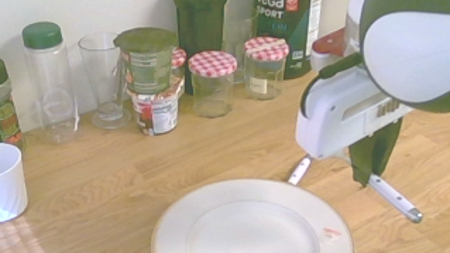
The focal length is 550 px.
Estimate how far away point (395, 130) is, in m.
0.601
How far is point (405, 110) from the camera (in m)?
0.573
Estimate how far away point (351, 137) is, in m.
0.550
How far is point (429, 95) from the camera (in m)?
0.368
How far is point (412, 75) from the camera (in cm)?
36.5
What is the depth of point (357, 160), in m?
0.623
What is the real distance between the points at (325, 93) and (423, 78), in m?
0.148
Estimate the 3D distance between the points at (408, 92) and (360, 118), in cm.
15.8
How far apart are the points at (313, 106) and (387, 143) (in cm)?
14.3
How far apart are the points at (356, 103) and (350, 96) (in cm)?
1.9
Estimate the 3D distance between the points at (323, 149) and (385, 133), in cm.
10.1
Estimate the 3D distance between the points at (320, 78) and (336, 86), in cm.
2.3
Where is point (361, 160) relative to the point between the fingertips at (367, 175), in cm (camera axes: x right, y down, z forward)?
-1.8, -1.7, -4.0
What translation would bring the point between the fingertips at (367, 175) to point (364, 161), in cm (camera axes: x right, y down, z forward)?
-1.6, -1.6, -4.4
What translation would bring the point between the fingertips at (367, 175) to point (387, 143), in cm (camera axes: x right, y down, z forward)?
0.9, -3.6, -4.5
